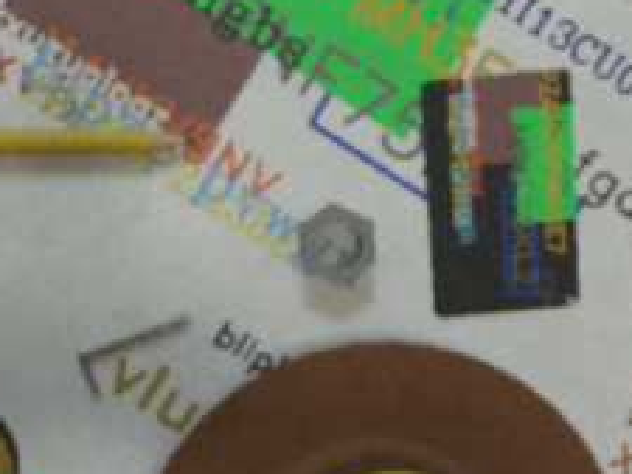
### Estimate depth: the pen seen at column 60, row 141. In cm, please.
39.8 centimetres

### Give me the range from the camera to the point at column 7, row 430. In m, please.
0.410 metres

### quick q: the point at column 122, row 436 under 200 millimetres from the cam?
No

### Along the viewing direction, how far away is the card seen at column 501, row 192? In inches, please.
16.6 inches

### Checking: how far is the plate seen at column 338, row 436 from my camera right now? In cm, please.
42.0 centimetres

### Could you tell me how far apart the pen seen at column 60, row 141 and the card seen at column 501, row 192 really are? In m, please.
0.159 metres

